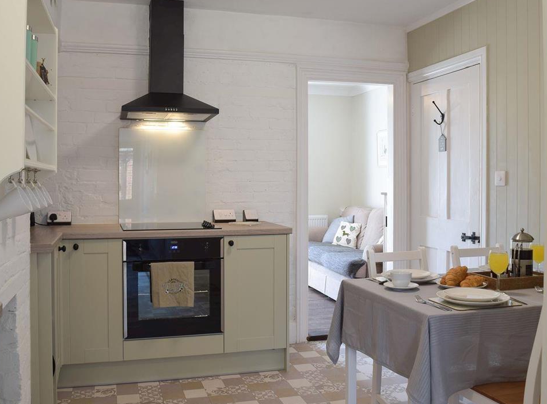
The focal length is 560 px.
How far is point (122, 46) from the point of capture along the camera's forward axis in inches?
156

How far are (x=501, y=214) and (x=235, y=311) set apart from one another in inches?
71.2

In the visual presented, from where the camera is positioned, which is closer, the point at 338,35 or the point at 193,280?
the point at 193,280

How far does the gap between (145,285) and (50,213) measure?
3.13 ft

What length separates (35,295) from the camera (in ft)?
8.66

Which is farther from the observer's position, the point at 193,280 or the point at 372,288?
the point at 193,280

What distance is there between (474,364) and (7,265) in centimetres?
168

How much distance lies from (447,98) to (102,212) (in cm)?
264

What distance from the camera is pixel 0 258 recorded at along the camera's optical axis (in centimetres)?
176

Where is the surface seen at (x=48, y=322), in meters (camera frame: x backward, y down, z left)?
(-2.71, 0.59, 1.09)

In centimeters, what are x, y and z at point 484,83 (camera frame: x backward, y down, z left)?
(-373, -79, -140)

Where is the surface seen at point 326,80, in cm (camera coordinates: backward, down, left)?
(-441, -96, -42)

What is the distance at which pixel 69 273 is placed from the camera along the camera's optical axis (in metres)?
3.31

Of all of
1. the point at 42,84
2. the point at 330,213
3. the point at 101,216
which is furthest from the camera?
the point at 330,213

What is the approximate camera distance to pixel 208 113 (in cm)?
364

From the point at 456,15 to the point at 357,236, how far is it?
310 centimetres

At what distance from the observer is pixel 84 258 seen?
3340 mm

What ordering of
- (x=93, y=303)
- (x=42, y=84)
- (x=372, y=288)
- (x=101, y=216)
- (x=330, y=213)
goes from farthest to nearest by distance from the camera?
(x=330, y=213) > (x=101, y=216) > (x=93, y=303) > (x=372, y=288) > (x=42, y=84)

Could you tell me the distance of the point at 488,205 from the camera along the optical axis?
369 cm

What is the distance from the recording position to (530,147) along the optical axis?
3329 mm

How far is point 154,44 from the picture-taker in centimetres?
385

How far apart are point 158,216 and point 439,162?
2.14 m

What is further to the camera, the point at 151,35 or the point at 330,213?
the point at 330,213
